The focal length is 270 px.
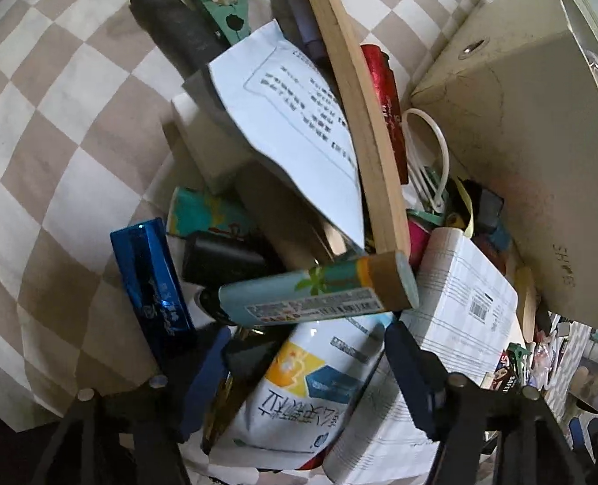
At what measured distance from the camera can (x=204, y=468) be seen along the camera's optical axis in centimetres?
11.2

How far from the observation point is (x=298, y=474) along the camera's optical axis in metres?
0.138

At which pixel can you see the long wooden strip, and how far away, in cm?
(358, 121), 8.9 cm

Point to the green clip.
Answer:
[226,11]

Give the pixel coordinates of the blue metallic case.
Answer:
(150, 289)

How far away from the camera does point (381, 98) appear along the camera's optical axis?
0.116 meters

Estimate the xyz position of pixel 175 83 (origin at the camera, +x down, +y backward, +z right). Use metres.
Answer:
(-0.070, -0.095, -0.054)

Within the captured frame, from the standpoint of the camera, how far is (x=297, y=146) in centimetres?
6.9

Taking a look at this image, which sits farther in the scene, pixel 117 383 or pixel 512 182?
pixel 512 182

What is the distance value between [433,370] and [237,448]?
0.288 feet

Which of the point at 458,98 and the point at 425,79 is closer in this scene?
the point at 458,98

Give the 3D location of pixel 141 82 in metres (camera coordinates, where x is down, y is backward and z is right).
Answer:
(-0.071, -0.089, -0.069)

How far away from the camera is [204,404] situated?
2.94 inches

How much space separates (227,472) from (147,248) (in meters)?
0.142

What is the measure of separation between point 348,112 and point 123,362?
0.459ft

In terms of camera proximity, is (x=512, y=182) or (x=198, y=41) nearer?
(x=198, y=41)

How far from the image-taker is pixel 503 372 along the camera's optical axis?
0.527 ft

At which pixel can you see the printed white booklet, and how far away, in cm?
[447, 351], 11.7 cm

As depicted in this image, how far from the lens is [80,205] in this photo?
0.280 feet

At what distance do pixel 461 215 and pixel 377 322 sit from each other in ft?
0.268

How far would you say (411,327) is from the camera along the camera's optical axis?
0.389ft

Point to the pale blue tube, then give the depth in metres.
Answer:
(305, 296), 0.079 metres
